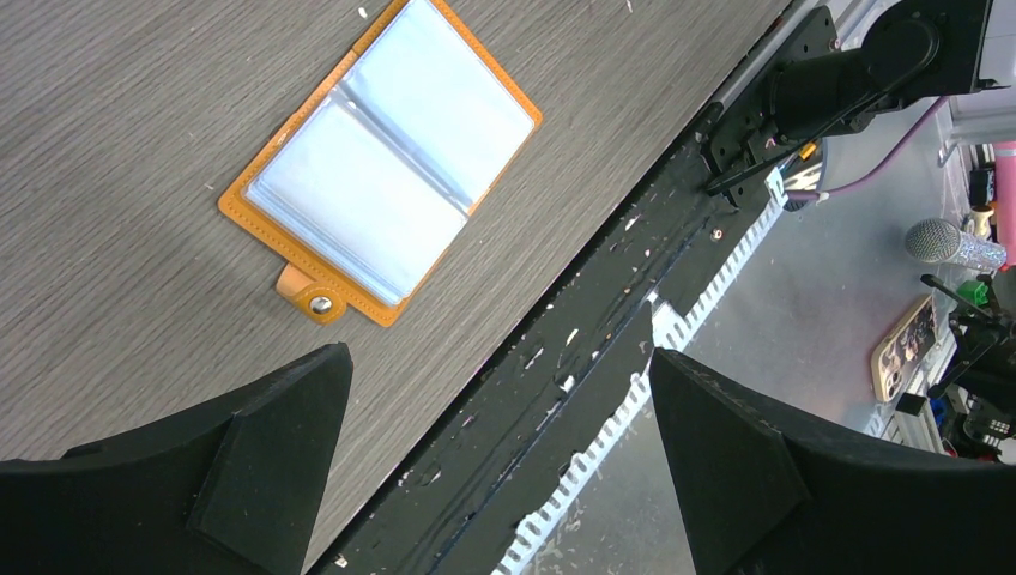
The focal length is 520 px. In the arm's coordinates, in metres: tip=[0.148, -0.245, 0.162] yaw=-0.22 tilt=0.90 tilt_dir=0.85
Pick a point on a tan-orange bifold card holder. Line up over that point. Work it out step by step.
Tan-orange bifold card holder: at (312, 282)
Where the gripper would land: (356, 297)
Offset right in the image: about -0.021 m
Offset up in the image: about 0.009 m
Image right, in the arm's axes = (cos(yaw), sin(yaw)) = (cos(-0.22), sin(-0.22)) = (0.976, -0.218)
Image up, in the arm's axes = (-sin(yaw), cos(yaw)) = (0.218, 0.976)
Move = offset right * image right + offset up * image up = -0.021 * (0.976, -0.218) + 0.009 * (0.218, 0.976) = (-0.019, 0.013) m
New position = tip + move = (0.148, -0.245) + (-0.019, 0.013) = (0.129, -0.232) m
Length of the move = sqrt((-0.019)^2 + 0.013^2) = 0.023 m
Lined up before moving (within 0.02 m)? 0.023 >= 0.02, so no
